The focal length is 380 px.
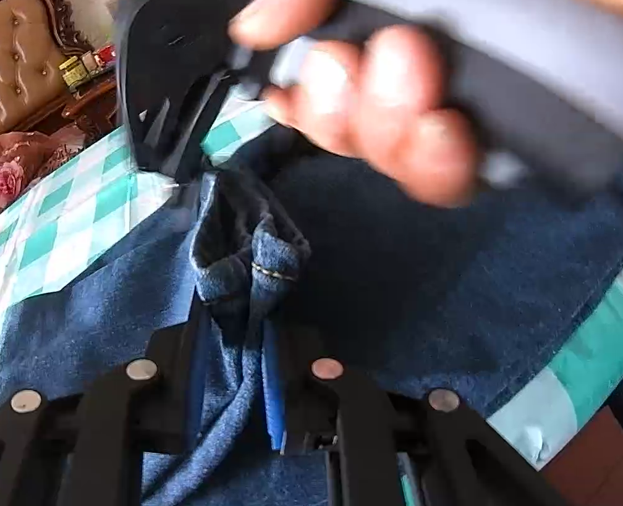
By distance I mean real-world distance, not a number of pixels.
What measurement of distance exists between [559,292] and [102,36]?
62.10 inches

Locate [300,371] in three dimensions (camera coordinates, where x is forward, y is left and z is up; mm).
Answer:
(83, 2, -27)

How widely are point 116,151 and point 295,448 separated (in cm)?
49.9

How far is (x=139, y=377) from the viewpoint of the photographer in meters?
0.072

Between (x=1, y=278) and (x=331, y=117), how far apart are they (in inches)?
17.95

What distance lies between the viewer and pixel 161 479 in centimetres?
13.5

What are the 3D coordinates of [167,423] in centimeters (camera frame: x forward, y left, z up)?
(6.6, 2.6, -3.5)

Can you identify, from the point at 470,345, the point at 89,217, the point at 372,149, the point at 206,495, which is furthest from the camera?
the point at 89,217

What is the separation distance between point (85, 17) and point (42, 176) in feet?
2.321

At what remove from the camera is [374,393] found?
0.248 feet

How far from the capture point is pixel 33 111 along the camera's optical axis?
3.574 ft

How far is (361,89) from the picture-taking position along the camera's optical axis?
0.234 ft

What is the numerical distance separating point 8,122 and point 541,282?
1.633 m

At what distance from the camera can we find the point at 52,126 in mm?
1120

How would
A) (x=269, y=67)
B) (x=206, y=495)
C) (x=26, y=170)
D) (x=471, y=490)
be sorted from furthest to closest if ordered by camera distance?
(x=26, y=170)
(x=206, y=495)
(x=269, y=67)
(x=471, y=490)

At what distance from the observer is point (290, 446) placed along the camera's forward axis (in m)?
0.069

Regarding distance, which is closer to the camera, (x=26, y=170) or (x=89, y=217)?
(x=89, y=217)

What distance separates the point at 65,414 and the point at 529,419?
172 mm

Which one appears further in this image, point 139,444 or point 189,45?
point 189,45

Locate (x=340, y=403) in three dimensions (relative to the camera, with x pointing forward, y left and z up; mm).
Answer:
(72, -7, -30)

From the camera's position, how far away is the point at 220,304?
0.366 ft

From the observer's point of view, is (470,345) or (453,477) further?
(470,345)

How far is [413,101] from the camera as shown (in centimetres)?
6.4
